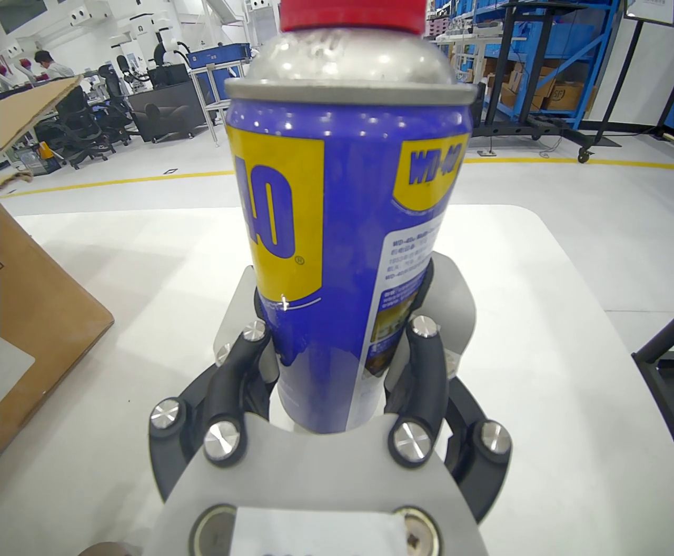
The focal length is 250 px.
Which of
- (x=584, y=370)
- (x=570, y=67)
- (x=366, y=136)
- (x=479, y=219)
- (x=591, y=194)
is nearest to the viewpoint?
(x=366, y=136)

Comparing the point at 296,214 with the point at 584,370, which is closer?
the point at 296,214

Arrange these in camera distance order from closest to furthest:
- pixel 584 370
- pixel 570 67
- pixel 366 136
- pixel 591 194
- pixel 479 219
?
pixel 366 136, pixel 584 370, pixel 479 219, pixel 591 194, pixel 570 67

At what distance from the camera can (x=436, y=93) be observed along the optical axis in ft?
0.166

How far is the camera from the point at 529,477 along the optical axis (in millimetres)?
131

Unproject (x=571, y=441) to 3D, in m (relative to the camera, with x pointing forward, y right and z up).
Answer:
(0.138, 0.151, -0.106)

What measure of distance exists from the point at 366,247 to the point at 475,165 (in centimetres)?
216.6

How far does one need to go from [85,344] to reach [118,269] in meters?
0.121

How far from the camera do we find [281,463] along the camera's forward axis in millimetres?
53

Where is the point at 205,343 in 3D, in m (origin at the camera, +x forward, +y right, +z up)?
(0.224, -0.109, -0.066)

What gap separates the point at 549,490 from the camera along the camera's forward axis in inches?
4.91

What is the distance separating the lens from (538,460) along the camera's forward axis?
13.5 cm

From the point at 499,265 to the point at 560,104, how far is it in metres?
3.116

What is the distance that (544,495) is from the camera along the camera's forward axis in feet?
0.405

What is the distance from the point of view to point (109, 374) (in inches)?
8.34

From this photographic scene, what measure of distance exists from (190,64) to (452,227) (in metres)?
3.479

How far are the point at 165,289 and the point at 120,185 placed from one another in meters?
3.147

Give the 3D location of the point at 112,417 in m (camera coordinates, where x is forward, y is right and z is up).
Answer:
(0.185, -0.165, -0.115)

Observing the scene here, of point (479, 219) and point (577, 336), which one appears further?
point (479, 219)

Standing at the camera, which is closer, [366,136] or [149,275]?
[366,136]

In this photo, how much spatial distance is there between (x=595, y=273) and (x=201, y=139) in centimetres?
428.7

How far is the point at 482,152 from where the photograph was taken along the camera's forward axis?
76.25 inches

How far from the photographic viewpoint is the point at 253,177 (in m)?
0.061
